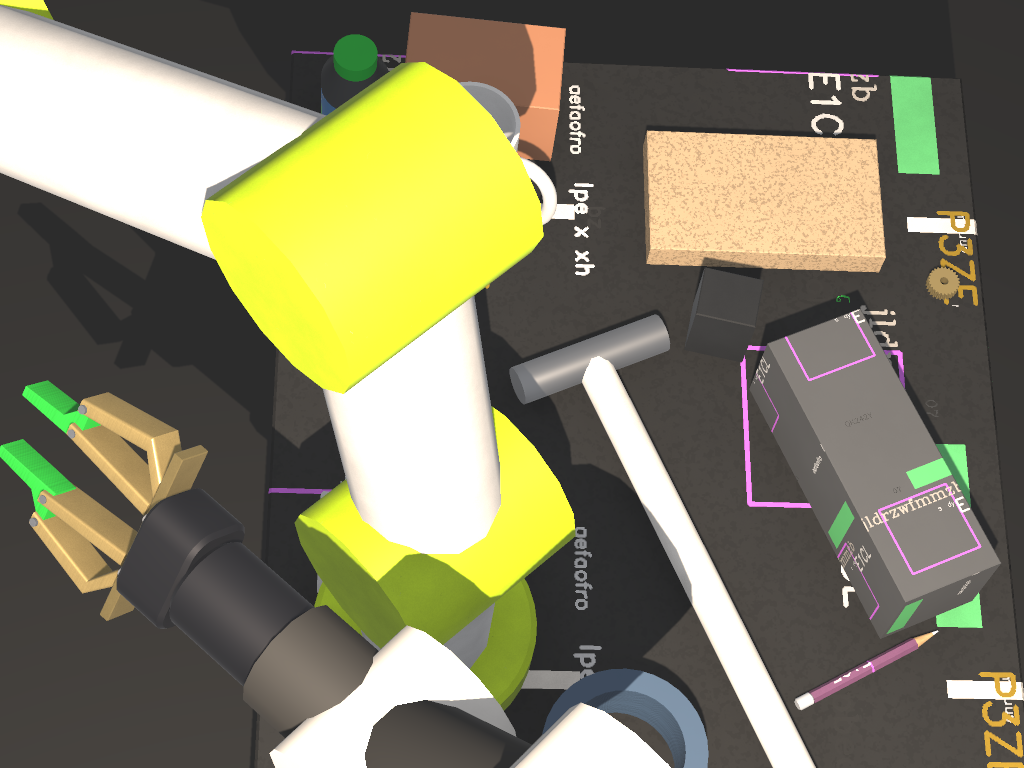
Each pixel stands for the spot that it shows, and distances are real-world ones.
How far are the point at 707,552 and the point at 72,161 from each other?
1.825 feet

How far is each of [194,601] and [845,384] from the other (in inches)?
22.46

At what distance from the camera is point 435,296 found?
1.014 meters

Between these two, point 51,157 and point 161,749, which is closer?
point 51,157

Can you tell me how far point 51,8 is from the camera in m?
2.509

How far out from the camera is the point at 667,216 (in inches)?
61.66

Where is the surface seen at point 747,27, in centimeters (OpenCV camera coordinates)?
(27.3, -41.4, 256.7)

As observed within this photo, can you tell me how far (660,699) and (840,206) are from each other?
0.403 m

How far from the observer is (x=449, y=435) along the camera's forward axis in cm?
112.8

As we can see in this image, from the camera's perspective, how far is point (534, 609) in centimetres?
142.5

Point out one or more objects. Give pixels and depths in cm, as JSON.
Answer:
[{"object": "pencil", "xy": [861, 671], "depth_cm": 144.9}, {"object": "box", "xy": [872, 473], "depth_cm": 143.8}]

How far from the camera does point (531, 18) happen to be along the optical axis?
255.1 centimetres

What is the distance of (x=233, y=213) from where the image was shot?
994 mm

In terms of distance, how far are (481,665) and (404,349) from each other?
400 millimetres

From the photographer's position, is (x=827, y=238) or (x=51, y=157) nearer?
(x=51, y=157)

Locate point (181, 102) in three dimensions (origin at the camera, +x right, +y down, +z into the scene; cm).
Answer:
(-15.9, -13.5, 106.4)

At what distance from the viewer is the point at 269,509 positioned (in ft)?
4.844

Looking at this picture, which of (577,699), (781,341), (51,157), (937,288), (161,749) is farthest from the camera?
(161,749)
